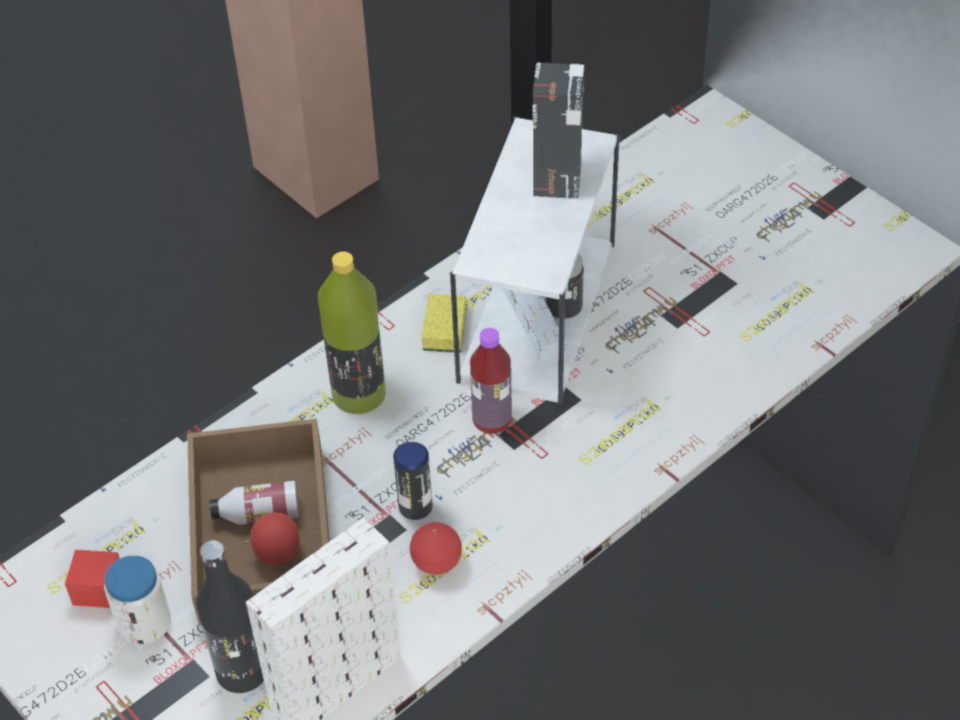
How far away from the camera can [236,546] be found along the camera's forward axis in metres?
2.611

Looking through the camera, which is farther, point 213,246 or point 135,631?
point 213,246

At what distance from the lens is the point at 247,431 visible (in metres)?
2.665

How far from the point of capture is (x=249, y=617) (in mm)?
2337

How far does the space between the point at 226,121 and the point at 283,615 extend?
2643 millimetres

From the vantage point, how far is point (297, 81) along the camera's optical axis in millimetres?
4032

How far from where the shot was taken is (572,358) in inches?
111.27

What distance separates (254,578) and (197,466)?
0.215 meters

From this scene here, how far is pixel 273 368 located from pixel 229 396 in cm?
12.6

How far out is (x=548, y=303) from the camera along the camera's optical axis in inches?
112.97

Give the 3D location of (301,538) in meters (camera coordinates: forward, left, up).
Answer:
(2.618, 0.269, -0.269)

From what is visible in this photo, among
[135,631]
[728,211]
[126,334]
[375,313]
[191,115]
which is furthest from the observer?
[191,115]

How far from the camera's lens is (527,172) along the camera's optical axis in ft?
9.059

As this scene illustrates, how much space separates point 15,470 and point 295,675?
1.774 meters

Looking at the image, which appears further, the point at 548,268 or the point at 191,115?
the point at 191,115

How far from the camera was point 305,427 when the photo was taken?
267.6cm

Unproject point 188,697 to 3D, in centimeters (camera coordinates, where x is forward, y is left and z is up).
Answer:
(244.9, 41.1, -47.6)

